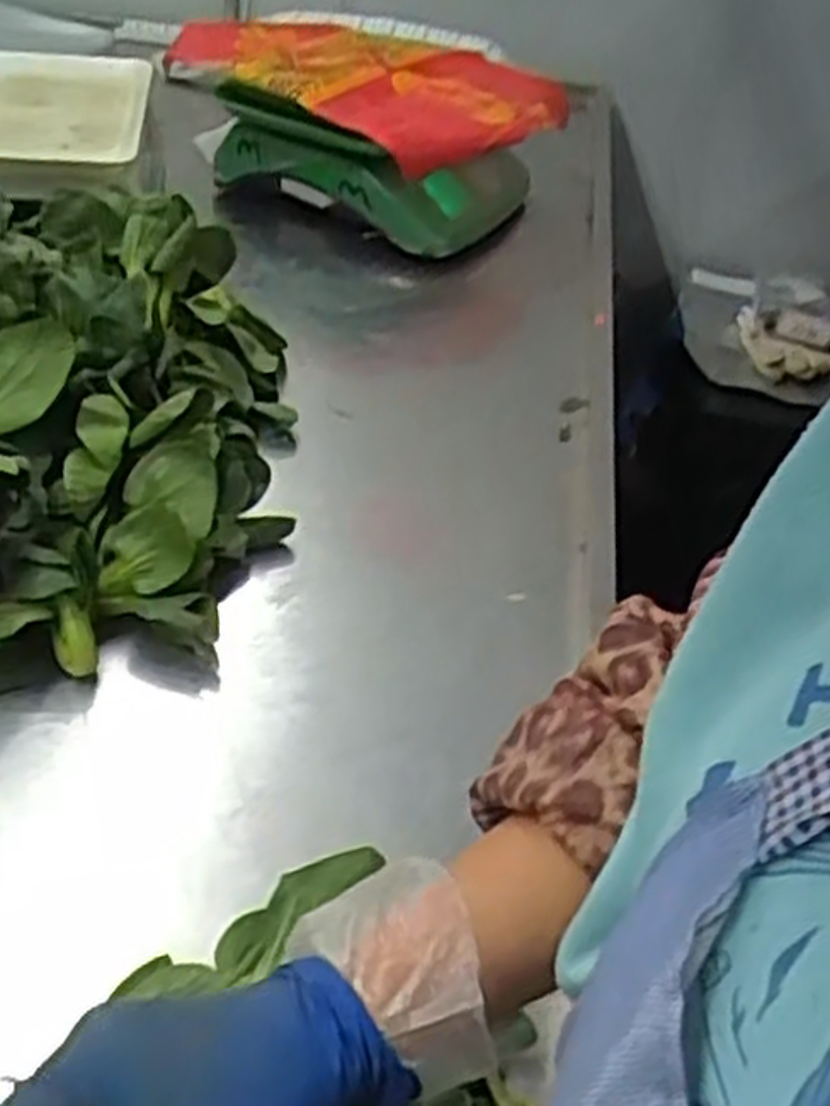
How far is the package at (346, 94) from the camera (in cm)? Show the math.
Edge pixels: (168, 48), (558, 127)
Physical size ≈ 43.0 cm
Size in the image = √((558 - 168)² + (127 - 48)²) = 398 px
Focal length ≈ 1150 px
Distance from the camera = focal length · physical size / size in the image = 1150 · 43.0 / 398 = 124.2 cm
